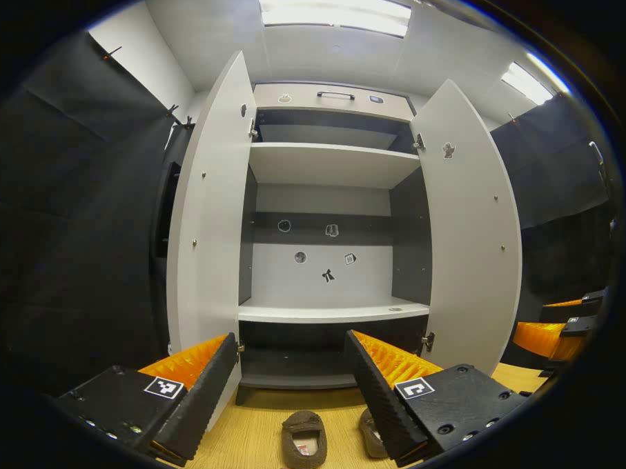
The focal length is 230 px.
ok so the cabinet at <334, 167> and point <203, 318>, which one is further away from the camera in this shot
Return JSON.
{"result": "cabinet at <334, 167>"}
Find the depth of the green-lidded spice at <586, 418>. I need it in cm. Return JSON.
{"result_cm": null}
